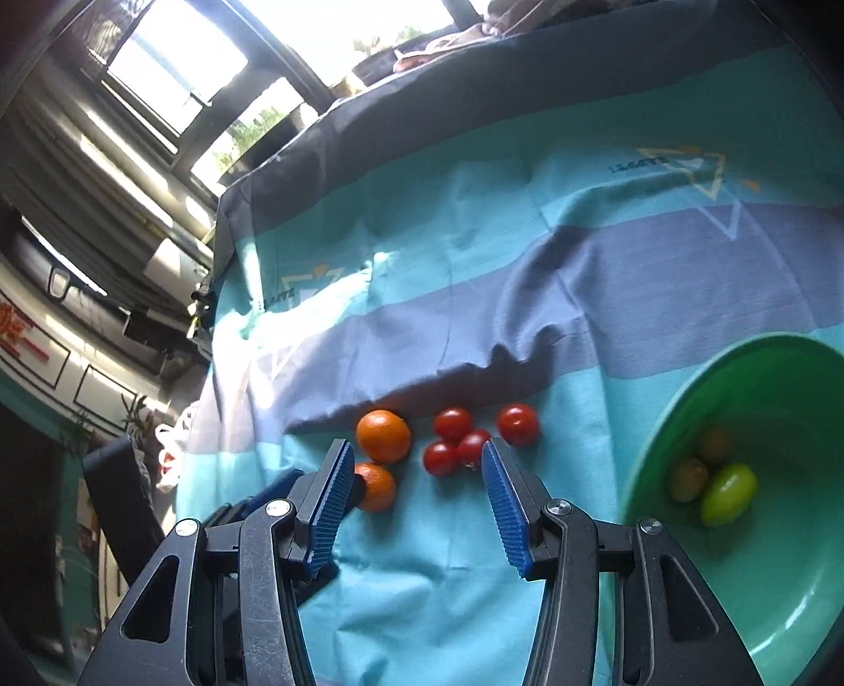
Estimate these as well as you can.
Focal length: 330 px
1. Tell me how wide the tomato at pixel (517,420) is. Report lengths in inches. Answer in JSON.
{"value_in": 1.1}
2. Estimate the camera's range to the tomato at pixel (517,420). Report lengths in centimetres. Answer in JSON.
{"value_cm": 20.4}
